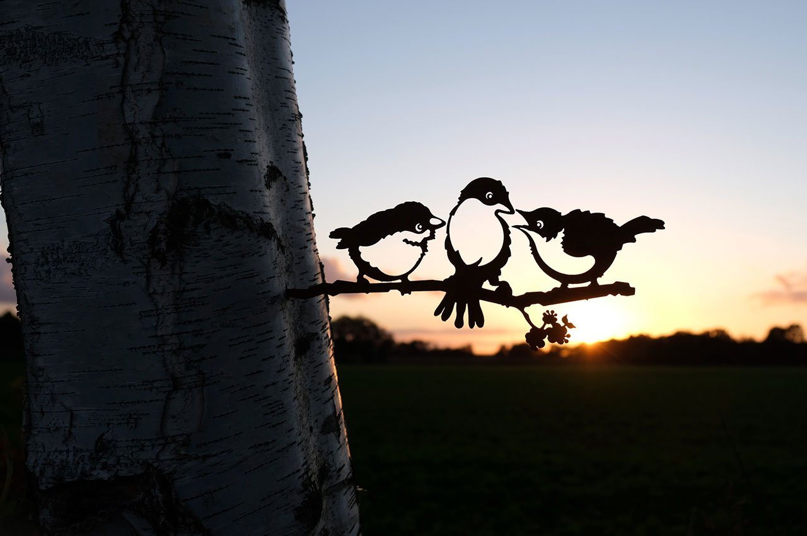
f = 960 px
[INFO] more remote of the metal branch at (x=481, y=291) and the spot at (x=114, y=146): The metal branch at (x=481, y=291).
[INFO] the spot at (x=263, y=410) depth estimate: 706 millimetres.
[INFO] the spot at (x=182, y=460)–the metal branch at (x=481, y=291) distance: 278 millimetres.
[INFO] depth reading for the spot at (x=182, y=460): 680 millimetres.
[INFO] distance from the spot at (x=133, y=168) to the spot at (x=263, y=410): 199 millimetres.
